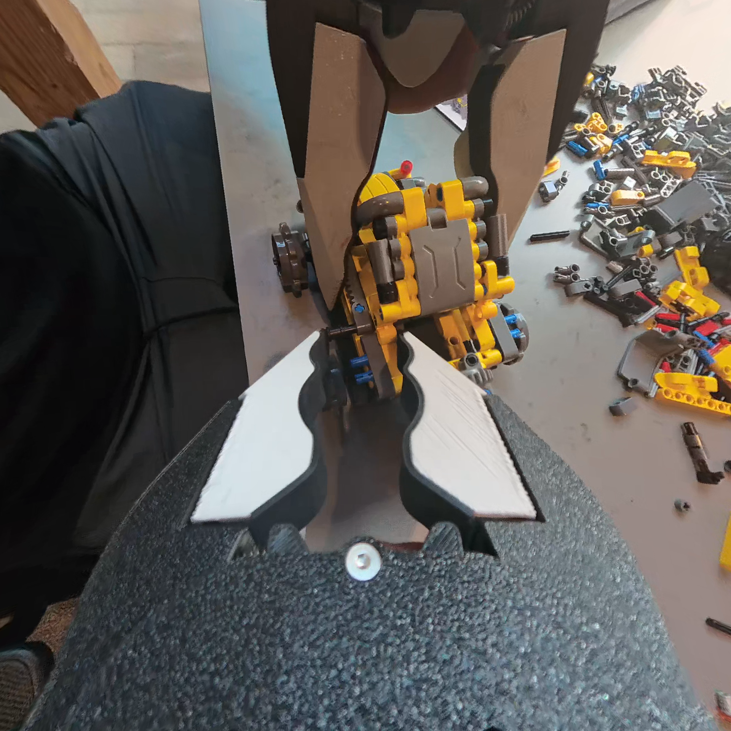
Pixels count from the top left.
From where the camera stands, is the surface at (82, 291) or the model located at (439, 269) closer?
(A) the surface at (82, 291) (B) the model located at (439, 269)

B

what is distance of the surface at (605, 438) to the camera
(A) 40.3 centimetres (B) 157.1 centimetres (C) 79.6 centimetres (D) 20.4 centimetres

D

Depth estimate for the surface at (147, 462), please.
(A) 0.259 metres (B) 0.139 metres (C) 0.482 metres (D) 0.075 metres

A

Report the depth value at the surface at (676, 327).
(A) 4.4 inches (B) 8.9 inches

B

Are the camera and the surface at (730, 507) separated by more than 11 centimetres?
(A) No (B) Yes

B

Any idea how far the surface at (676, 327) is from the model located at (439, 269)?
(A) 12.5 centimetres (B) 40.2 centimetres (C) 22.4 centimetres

C

